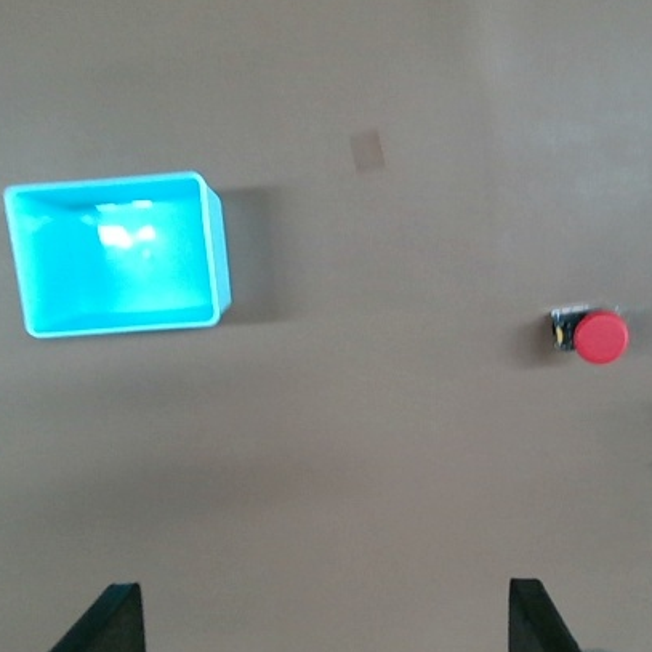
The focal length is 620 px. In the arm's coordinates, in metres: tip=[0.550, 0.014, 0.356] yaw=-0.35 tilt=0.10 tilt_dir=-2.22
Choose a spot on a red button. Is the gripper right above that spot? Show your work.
Red button: pixel (591, 335)
Where the gripper would land: (369, 355)
Error right in the picture ~ 0.161 m
Error up in the picture ~ 0.025 m
Picture right, in the arm's axes = (cos(yaw), sin(yaw)) = (cos(-0.35), sin(-0.35)) = (0.939, -0.343)
Picture up, in the arm's axes = (-sin(yaw), cos(yaw)) = (0.343, 0.939)
Move = error right * picture right + error up * picture up = 0.161 * (0.939, -0.343) + 0.025 * (0.343, 0.939) = (0.160, -0.032) m
New position = tip + move = (0.550, 0.014) + (0.160, -0.032) = (0.710, -0.018) m
Distance to move = sqrt(0.160**2 + (-0.032)**2) = 0.163 m
Lined up (within 0.02 m)? 0.163 >= 0.02, so no
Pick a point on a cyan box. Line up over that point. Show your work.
Cyan box: pixel (116, 257)
Where the gripper would land: (369, 355)
Error right in the picture ~ -0.208 m
Error up in the picture ~ 0.087 m
Picture right, in the arm's axes = (cos(yaw), sin(yaw)) = (cos(-0.35), sin(-0.35)) = (0.939, -0.343)
Picture up, in the arm's axes = (-sin(yaw), cos(yaw)) = (0.343, 0.939)
Move = error right * picture right + error up * picture up = -0.208 * (0.939, -0.343) + 0.087 * (0.343, 0.939) = (-0.165, 0.153) m
New position = tip + move = (0.550, 0.014) + (-0.165, 0.153) = (0.385, 0.167) m
Distance to move = sqrt((-0.165)**2 + 0.153**2) = 0.225 m
Lined up to begin with (within 0.02 m)? 0.225 >= 0.02, so no
